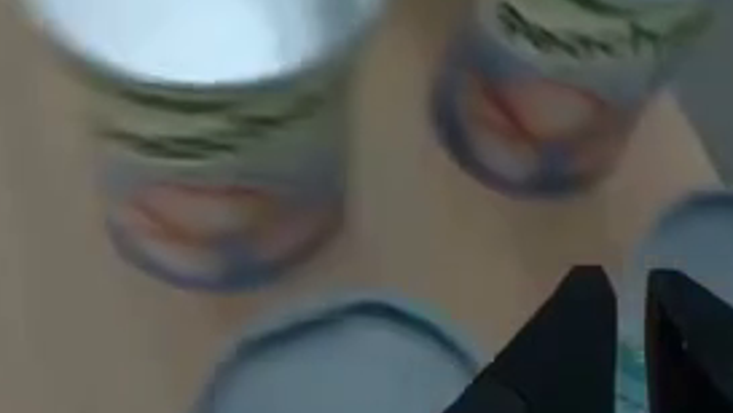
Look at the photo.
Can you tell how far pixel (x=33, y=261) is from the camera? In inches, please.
It's about 16 in away.
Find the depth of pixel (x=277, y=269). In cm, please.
It's about 25 cm away.
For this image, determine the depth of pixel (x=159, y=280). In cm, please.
Depth: 25 cm.
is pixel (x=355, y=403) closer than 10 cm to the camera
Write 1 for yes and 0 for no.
0
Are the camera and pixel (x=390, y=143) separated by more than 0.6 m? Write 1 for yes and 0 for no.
0
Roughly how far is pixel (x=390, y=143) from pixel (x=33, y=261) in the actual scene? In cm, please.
approx 20 cm
